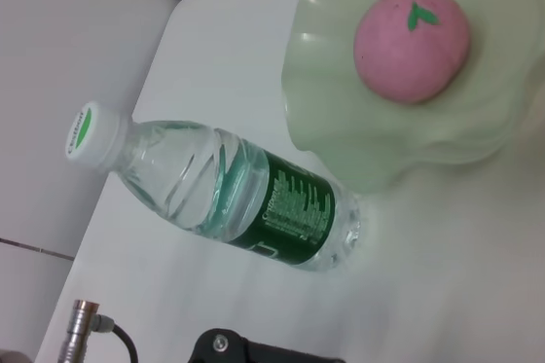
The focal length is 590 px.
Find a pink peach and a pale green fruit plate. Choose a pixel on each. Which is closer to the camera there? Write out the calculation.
Pink peach: pixel (411, 43), depth: about 32.3 cm
Pale green fruit plate: pixel (353, 136), depth: about 35.8 cm
Depths: 32.3 < 35.8
Closer to the camera: pink peach
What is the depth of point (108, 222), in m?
0.666
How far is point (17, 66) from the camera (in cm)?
66.3
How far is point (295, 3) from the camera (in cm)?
52.8
